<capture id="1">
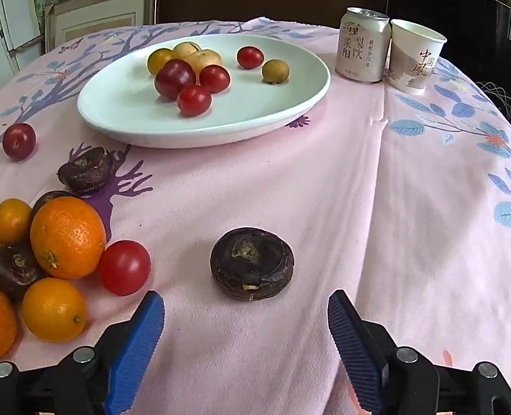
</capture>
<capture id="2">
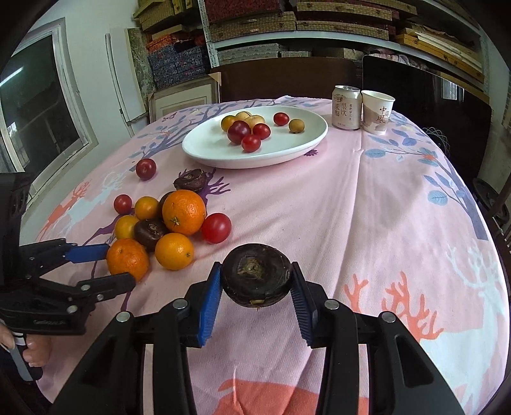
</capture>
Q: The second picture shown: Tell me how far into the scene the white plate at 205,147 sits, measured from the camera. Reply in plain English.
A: The white plate at 205,147 sits about 33.8 centimeters away.
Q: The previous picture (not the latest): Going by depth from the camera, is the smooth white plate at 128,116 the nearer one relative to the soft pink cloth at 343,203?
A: no
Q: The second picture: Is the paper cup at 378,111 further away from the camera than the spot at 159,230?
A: yes
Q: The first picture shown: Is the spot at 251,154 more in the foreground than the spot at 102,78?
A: yes
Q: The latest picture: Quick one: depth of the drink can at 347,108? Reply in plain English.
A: Around 31.2 centimeters.
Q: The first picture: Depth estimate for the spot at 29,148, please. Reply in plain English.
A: Looks like 23.5 centimeters.
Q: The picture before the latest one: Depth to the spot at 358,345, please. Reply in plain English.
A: 8.2 centimeters.
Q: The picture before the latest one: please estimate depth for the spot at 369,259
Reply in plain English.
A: Approximately 16.6 centimeters.
